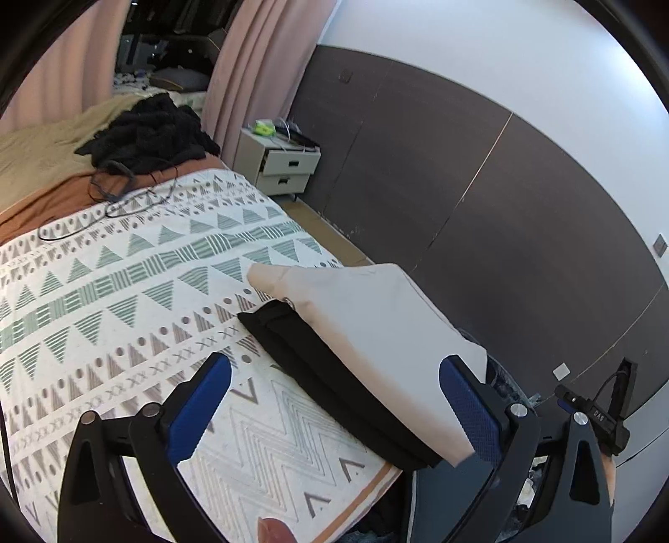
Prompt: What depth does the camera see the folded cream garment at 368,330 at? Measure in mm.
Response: about 337 mm

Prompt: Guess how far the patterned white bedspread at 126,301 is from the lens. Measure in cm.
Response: about 35 cm

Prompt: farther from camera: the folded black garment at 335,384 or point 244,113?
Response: point 244,113

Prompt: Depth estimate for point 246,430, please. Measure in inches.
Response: about 12 in

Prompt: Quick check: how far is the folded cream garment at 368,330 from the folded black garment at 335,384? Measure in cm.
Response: about 9 cm

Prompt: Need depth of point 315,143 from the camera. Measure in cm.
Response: about 148 cm

